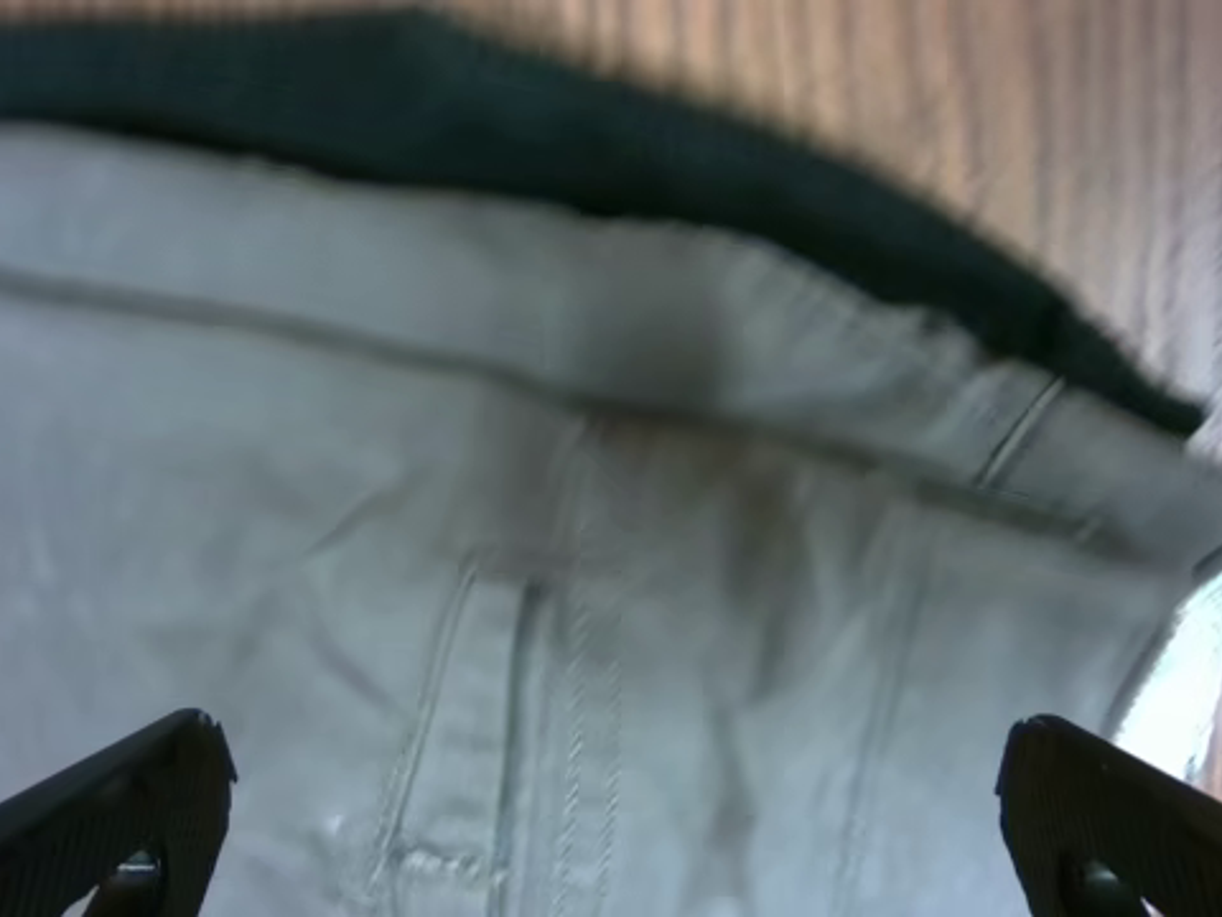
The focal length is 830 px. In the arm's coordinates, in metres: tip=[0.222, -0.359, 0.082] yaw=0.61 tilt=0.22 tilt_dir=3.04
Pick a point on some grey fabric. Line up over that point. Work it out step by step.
Grey fabric: at (612, 551)
Spot straight below the gripper: (669, 553)
Offset right in the image ≈ -0.010 m
Offset up in the image ≈ 0.000 m
Image right, in the arm's axes = (cos(yaw), sin(yaw)) = (cos(0.61), sin(0.61)) = (0.820, 0.573)
Image up, in the arm's axes = (-sin(yaw), cos(yaw)) = (-0.573, 0.820)
Move = offset right × image right + offset up × image up = -0.010 × (0.820, 0.573) + 0.000 × (-0.573, 0.820) = (-0.008, -0.006) m
Target = tip + move = (0.222, -0.359) + (-0.008, -0.006) = (0.214, -0.365) m
Length of the move = √((-0.008)² + (-0.006)²) = 0.010 m
Lined up before moving (within 0.02 m)? 0.010 < 0.02, so yes
